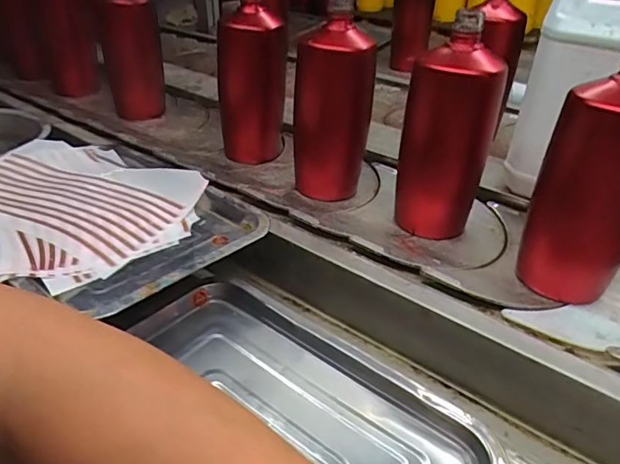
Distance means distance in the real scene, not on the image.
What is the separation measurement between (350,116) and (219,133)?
0.702 feet

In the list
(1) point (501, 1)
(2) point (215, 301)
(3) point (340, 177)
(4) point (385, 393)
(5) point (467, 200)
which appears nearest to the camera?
(4) point (385, 393)

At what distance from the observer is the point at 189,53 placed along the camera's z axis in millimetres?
1192

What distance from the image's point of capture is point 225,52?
53.3cm

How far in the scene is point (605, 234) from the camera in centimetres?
40.5

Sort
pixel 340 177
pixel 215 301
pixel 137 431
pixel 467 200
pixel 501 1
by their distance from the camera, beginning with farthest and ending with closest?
pixel 501 1 → pixel 340 177 → pixel 467 200 → pixel 215 301 → pixel 137 431

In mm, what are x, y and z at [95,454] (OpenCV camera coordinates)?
(-71, 73, 161)

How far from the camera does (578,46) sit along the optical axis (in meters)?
0.489

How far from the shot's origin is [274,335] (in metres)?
0.407

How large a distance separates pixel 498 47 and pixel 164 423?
654mm

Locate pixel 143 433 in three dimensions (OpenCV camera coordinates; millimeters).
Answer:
(-58, 69, 169)

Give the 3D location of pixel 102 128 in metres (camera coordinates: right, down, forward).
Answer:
(-0.303, -0.151, 0.709)

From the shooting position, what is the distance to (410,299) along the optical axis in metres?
0.406

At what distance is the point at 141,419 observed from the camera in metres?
0.172

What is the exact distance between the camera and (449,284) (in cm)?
43.6

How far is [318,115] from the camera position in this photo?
527 millimetres

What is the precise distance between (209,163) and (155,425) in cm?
51.4

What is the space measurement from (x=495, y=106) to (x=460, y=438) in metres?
0.286

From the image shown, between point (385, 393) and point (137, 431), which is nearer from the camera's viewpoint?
point (137, 431)

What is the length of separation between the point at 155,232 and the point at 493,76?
32.9 centimetres

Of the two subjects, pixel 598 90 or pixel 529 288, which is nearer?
pixel 598 90

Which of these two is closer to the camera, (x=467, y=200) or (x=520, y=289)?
(x=520, y=289)

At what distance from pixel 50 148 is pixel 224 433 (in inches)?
20.03
